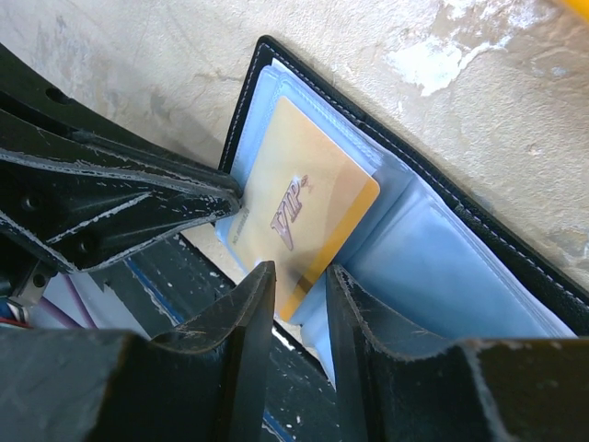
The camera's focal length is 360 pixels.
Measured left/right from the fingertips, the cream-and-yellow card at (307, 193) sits 0.4 cm to the right.
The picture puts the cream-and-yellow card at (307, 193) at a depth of 13.6 cm.
